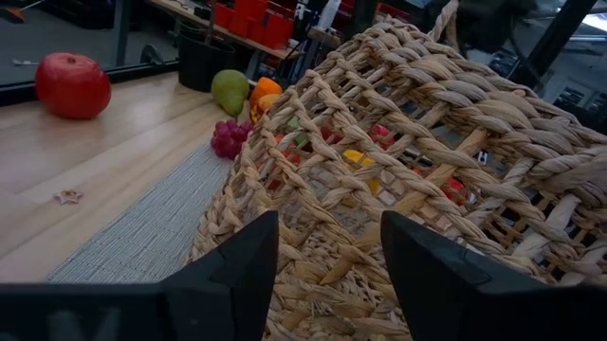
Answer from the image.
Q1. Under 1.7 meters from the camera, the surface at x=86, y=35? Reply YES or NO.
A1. NO

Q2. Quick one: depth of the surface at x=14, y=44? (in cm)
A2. Roughly 265.2 centimeters from the viewpoint.

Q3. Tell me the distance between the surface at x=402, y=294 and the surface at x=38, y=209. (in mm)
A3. They're about 315 millimeters apart.

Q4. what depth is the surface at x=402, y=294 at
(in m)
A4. 0.088 meters.

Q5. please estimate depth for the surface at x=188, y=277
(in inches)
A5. It's about 2.4 inches away.

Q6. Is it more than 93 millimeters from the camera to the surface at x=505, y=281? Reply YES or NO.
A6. NO

